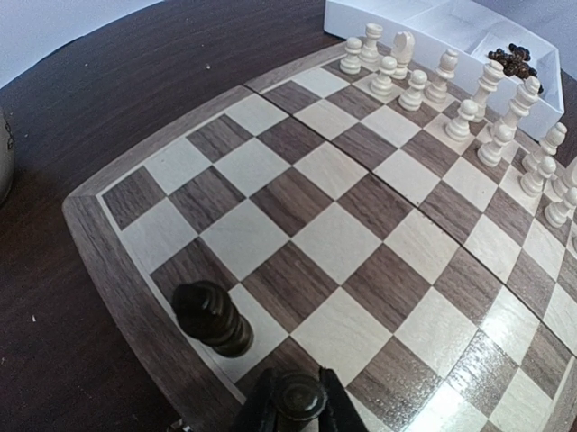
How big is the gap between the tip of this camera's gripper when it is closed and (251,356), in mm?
25

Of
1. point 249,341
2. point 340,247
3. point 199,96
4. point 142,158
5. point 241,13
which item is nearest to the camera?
point 249,341

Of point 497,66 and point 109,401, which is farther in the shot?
point 497,66

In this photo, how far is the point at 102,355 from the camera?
0.415ft

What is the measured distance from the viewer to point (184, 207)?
0.144m

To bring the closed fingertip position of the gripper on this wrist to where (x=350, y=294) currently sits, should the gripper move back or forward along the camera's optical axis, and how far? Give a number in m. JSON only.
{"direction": "forward", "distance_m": 0.031}

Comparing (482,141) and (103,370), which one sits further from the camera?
(482,141)

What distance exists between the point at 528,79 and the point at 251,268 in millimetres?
202

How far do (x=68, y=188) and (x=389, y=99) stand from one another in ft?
0.790

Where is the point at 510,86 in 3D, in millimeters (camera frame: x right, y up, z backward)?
(193, 124, -207)

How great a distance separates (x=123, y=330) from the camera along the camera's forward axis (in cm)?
11.2

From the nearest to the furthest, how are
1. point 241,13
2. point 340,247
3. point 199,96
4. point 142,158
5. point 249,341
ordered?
point 249,341, point 340,247, point 142,158, point 199,96, point 241,13

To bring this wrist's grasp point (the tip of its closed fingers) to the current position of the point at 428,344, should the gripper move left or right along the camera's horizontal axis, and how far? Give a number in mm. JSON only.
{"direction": "right", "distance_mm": 54}

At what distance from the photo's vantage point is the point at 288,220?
141 mm

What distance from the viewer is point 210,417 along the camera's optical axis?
3.82 inches

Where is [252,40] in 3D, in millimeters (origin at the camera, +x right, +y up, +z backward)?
(-47, 200, -284)

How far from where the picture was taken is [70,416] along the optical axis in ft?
0.351

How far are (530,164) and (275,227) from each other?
6.92 inches

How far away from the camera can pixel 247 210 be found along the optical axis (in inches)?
5.64

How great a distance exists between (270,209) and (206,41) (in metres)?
0.254

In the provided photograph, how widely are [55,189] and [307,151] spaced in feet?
0.621

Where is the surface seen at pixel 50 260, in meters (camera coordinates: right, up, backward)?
(-0.159, -0.023, -0.151)

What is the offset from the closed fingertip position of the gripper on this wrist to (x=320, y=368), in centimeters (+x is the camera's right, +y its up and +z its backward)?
(0.7, 0.2, -0.6)

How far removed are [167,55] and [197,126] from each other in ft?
0.567

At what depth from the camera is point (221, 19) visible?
1.044ft

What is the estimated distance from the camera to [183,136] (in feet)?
0.553

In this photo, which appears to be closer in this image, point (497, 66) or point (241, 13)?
point (497, 66)
